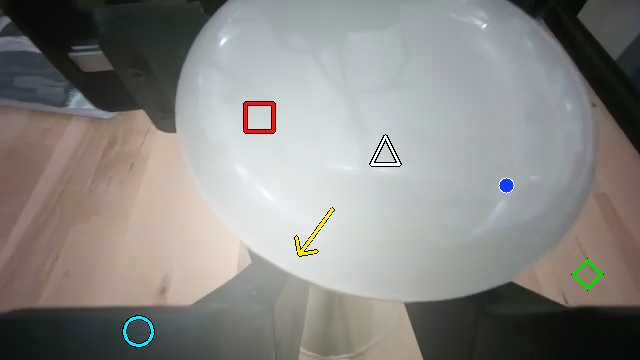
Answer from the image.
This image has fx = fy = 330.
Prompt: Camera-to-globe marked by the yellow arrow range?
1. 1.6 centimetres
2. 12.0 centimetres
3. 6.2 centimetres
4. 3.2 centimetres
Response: 3

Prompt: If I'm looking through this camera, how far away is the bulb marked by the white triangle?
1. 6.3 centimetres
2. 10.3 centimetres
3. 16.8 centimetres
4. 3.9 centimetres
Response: 1

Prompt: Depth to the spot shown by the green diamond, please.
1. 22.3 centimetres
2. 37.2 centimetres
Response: 1

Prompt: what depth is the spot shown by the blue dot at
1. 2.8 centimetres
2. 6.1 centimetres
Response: 2

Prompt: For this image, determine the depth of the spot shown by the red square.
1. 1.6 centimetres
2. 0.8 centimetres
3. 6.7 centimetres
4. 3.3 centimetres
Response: 3

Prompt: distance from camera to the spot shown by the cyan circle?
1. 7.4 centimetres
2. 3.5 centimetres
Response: 2

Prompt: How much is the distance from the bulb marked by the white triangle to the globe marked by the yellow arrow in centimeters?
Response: 2.6 centimetres

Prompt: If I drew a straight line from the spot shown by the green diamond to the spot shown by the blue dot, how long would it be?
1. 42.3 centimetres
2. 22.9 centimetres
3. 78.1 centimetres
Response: 2

